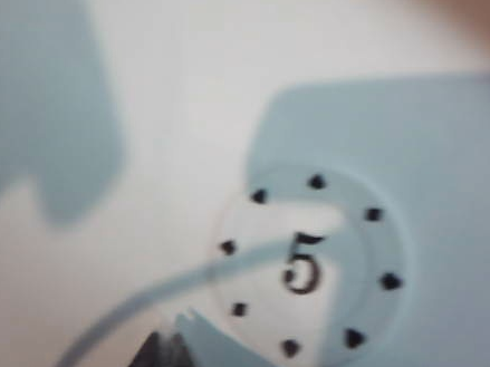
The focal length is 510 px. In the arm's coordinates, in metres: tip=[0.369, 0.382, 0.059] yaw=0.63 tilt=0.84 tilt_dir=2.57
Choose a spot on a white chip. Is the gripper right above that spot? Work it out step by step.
White chip: pixel (309, 261)
Where the gripper would land: (199, 323)
Gap right in the image ≈ 0.025 m
Gap up in the image ≈ 0.014 m
Image right, in the arm's axes = (cos(yaw), sin(yaw)) = (cos(0.63), sin(0.63)) = (0.808, 0.589)
Image up, in the arm's axes = (-sin(yaw), cos(yaw)) = (-0.589, 0.808)
Move = gap right × image right + gap up × image up = 0.025 × (0.808, 0.589) + 0.014 × (-0.589, 0.808) = (0.012, 0.026) m
New position = tip + move = (0.369, 0.382) + (0.012, 0.026) = (0.381, 0.408) m
Length of the move = √(0.012² + 0.026²) = 0.029 m
Lined up (within 0.02 m)? 0.029 ≥ 0.02, so no
